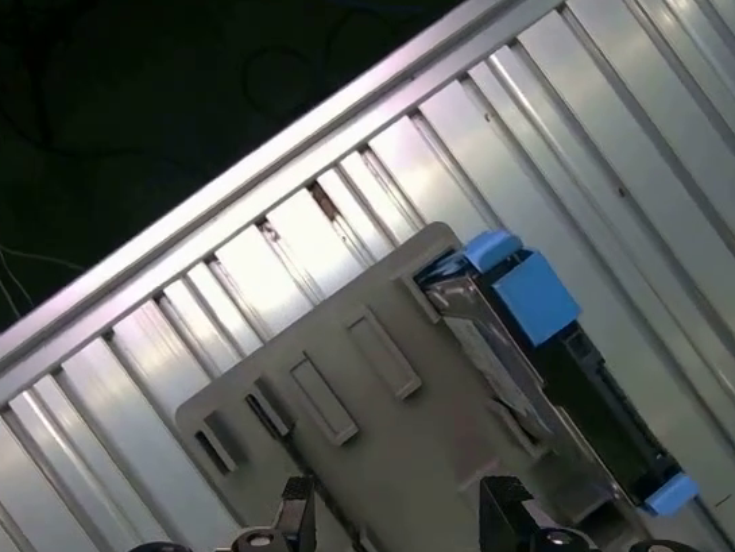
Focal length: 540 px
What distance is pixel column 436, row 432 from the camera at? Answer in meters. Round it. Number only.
0.33
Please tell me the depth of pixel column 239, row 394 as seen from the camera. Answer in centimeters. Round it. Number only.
30
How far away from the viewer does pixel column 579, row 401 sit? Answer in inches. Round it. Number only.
7
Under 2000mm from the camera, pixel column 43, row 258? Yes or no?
Yes
